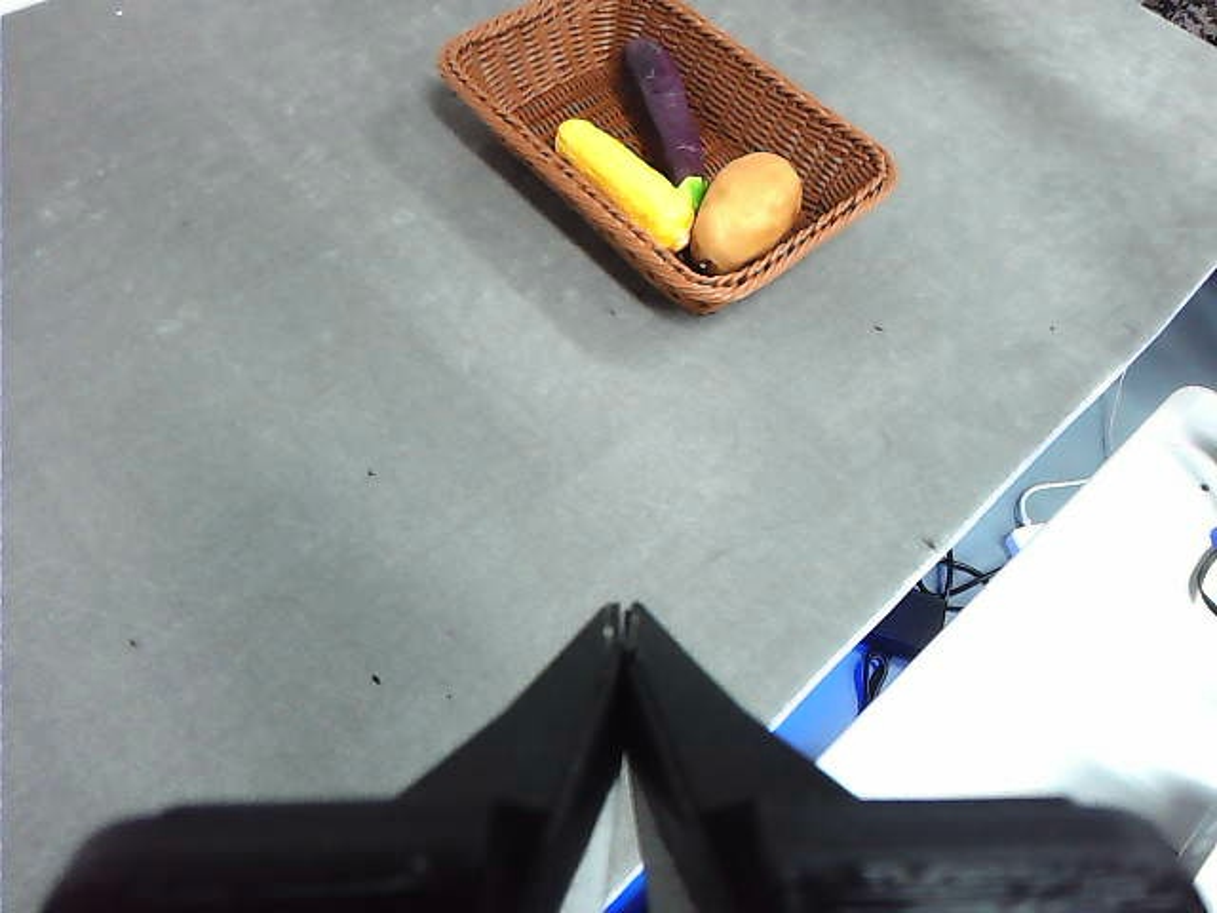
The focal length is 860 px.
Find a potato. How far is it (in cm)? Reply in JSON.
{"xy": [744, 208], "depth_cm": 55.4}
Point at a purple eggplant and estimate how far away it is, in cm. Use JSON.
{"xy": [666, 107], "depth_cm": 62.2}
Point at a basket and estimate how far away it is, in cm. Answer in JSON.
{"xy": [542, 67], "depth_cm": 65.7}
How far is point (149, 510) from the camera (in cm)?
47.5
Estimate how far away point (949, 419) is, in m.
0.549
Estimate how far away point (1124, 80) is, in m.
0.742
